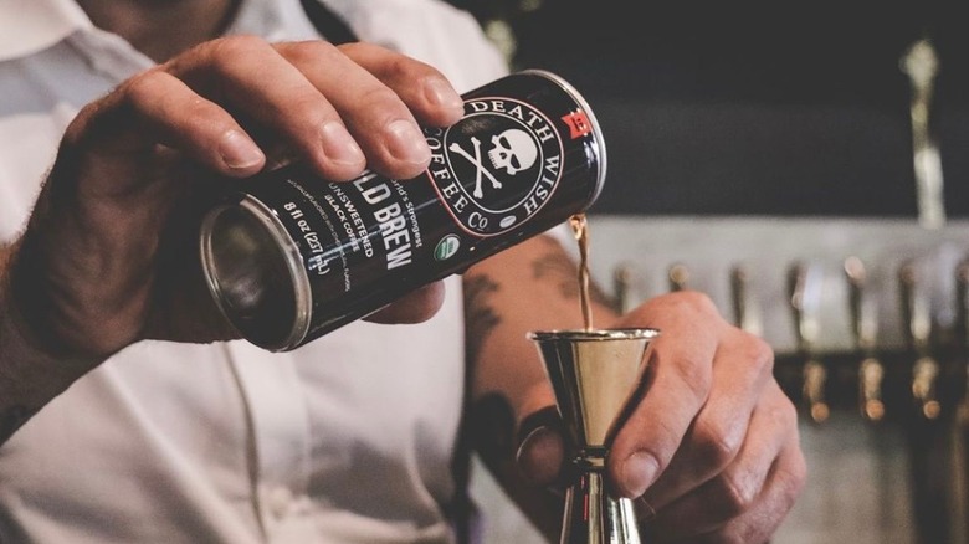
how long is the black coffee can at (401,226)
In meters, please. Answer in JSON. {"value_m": 0.128}
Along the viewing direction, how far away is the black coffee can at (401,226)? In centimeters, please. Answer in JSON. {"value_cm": 47.4}
